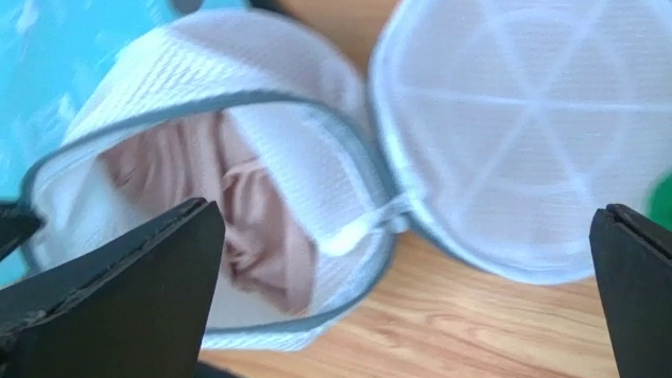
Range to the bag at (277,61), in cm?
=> 29.9 centimetres
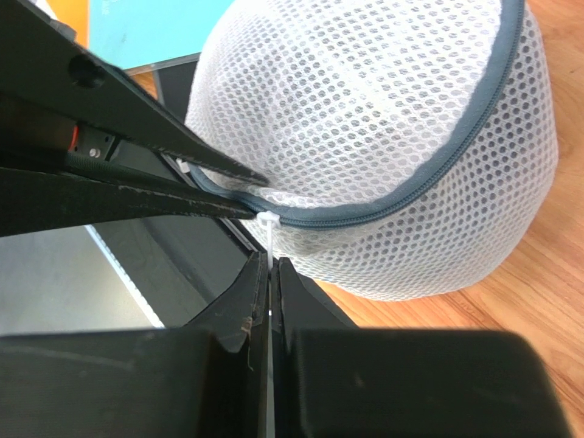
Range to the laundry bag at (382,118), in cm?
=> 13.7 centimetres
